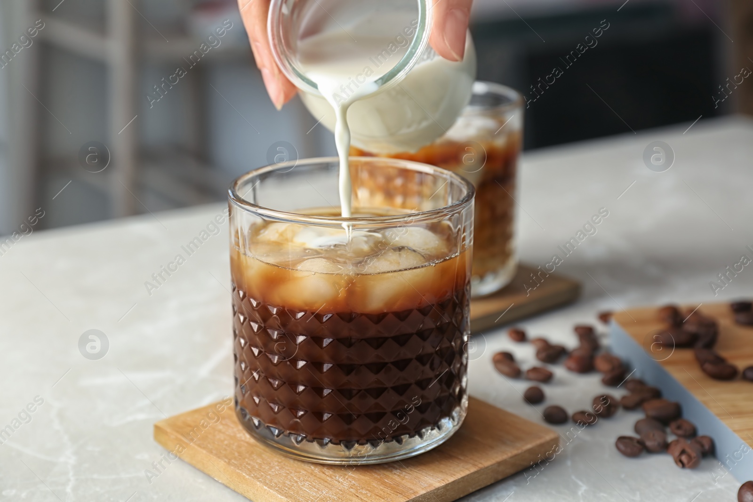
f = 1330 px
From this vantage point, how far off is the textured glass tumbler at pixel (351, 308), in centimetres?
I'd estimate 43.5 centimetres.
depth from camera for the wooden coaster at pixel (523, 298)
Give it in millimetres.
594 millimetres or so.
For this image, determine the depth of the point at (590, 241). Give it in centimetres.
About 68.5 centimetres from the camera.
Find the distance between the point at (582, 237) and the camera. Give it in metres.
It's roughly 0.688 metres from the lens.
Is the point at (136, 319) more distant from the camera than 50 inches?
No.
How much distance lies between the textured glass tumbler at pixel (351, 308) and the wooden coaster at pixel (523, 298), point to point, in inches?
Straight line: 6.9 inches.
